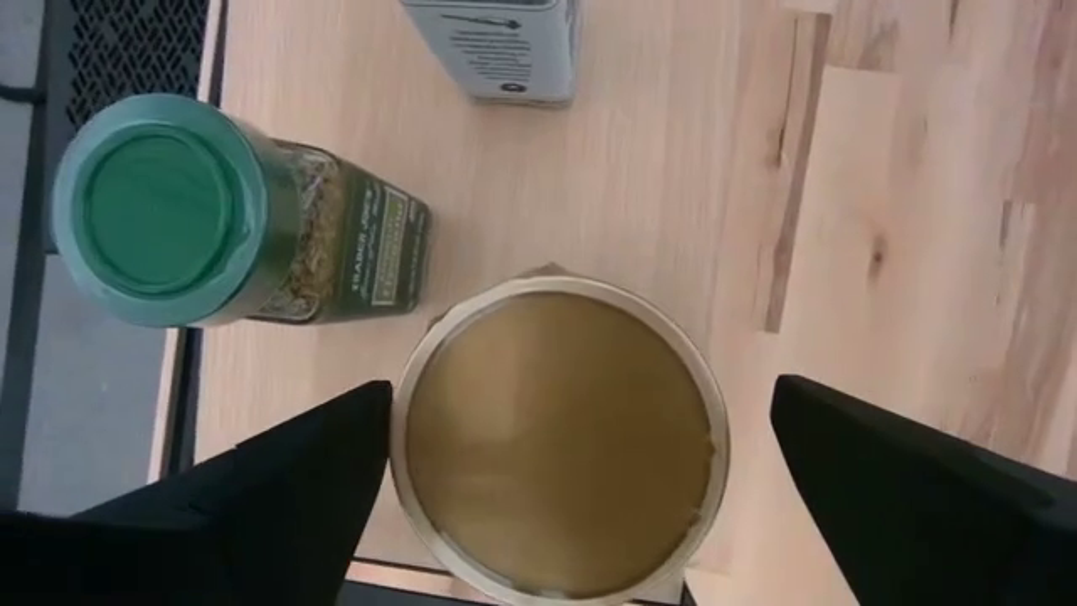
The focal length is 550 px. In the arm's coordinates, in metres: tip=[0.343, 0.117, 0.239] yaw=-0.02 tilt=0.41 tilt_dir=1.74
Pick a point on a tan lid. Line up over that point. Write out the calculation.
Tan lid: pixel (561, 441)
Spot straight below the gripper: (593, 403)
Offset right in the picture ≈ -0.006 m
Offset up in the picture ≈ -0.006 m
Picture right, in the arm's axes = (cos(yaw), sin(yaw)) = (cos(-0.02), sin(-0.02)) = (1.000, -0.020)
Picture up, in the arm's axes = (-sin(yaw), cos(yaw)) = (0.020, 1.000)
Move = offset right · picture right + offset up · picture up = -0.006 · (1.000, -0.020) + (-0.006) · (0.020, 1.000) = (-0.006, -0.006) m
Goal = tip + move = (0.343, 0.117) + (-0.006, -0.006) = (0.337, 0.111) m
Distance to move = √((-0.006)² + (-0.006)²) = 0.008 m
Lined up before the move (within 0.02 m)? 0.008 < 0.02, so yes
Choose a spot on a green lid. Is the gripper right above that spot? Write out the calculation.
Green lid: pixel (160, 206)
Spot straight below the gripper: (593, 403)
Offset right in the picture ≈ -0.081 m
Offset up in the picture ≈ 0.038 m
Picture right, in the arm's axes = (cos(yaw), sin(yaw)) = (cos(-0.02), sin(-0.02)) = (1.000, -0.020)
Picture up, in the arm's axes = (-sin(yaw), cos(yaw)) = (0.020, 1.000)
Move = offset right · picture right + offset up · picture up = -0.081 · (1.000, -0.020) + 0.038 · (0.020, 1.000) = (-0.080, 0.040) m
Goal = tip + move = (0.343, 0.117) + (-0.080, 0.040) = (0.263, 0.157) m
Distance to move = √((-0.080)² + 0.040²) = 0.089 m
Lined up (within 0.02 m)? 0.089 ≥ 0.02, so no
